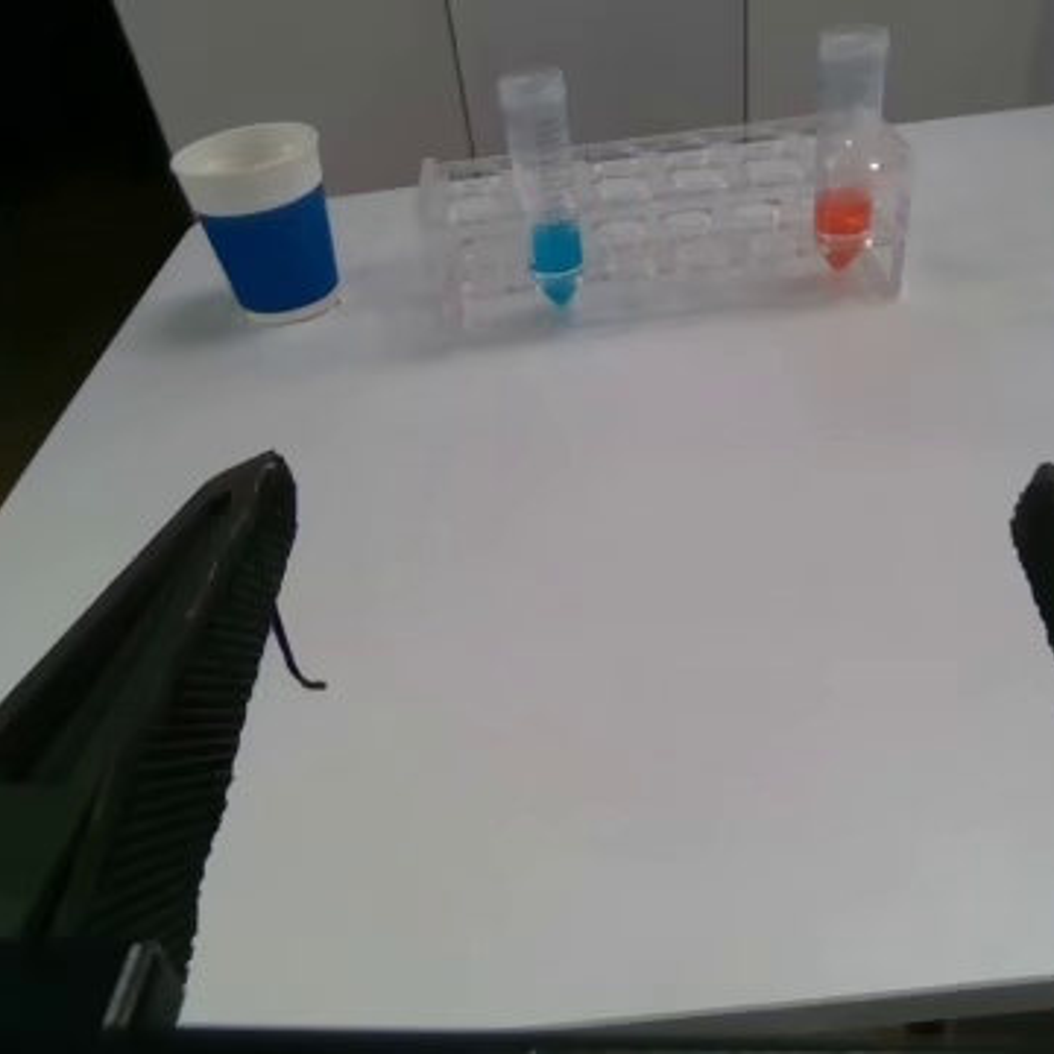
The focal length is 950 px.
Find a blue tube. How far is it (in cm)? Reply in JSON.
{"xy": [543, 203], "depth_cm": 46.5}
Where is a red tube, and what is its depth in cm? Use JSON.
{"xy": [847, 162], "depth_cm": 45.4}
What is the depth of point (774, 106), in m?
1.33
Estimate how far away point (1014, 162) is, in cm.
58.7
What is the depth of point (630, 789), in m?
0.28
